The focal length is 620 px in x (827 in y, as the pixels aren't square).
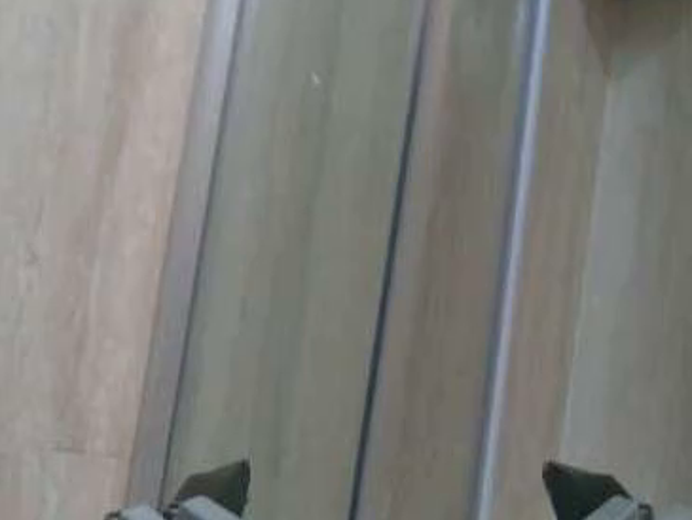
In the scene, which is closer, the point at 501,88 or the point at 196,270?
the point at 501,88

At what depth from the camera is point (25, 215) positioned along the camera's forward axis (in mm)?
677

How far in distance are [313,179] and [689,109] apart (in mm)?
922

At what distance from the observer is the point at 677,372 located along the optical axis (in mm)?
1080

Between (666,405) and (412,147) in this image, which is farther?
(666,405)

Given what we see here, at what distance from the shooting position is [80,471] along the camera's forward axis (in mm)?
716

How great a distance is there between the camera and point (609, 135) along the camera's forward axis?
1280mm

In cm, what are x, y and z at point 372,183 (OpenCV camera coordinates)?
(2.2, -4.7, 50.3)

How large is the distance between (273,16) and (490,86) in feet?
1.25

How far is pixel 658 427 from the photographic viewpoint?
1089 mm

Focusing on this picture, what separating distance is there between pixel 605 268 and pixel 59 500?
102.0 centimetres

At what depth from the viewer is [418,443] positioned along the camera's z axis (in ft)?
1.44

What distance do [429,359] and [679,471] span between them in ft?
2.71

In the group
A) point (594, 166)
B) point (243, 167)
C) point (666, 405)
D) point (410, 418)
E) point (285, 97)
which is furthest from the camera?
point (594, 166)

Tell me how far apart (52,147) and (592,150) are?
40.35 inches

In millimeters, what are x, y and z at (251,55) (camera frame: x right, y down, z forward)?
(-115, -187, 763)

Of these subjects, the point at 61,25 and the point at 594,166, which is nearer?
the point at 61,25

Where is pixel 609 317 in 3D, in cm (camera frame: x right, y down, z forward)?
(52.4, 8.5, 120.5)

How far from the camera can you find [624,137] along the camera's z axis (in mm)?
1253

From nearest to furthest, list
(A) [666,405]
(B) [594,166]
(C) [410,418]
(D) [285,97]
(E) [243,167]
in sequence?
1. (C) [410,418]
2. (D) [285,97]
3. (E) [243,167]
4. (A) [666,405]
5. (B) [594,166]

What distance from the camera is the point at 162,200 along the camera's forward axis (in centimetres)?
76.0

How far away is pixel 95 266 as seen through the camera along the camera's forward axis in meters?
0.72

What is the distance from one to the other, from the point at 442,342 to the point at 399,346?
0.115ft
